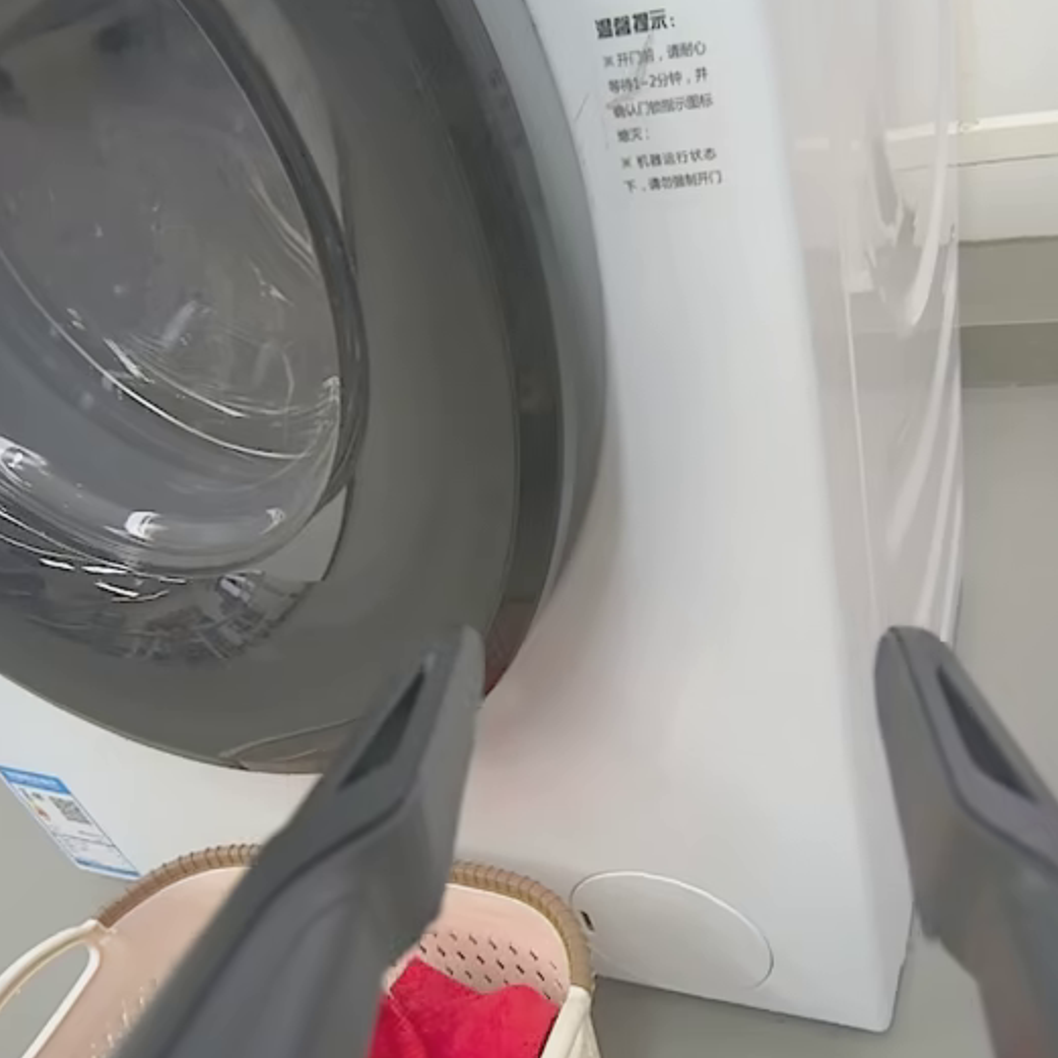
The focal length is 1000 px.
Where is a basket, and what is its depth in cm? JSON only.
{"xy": [498, 939], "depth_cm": 50.0}
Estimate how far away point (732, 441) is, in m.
0.33
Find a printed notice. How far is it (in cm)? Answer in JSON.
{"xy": [660, 86], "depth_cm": 27.0}
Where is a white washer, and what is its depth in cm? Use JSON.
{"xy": [354, 15], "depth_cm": 25.4}
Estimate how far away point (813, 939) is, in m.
0.48
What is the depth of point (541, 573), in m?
0.34
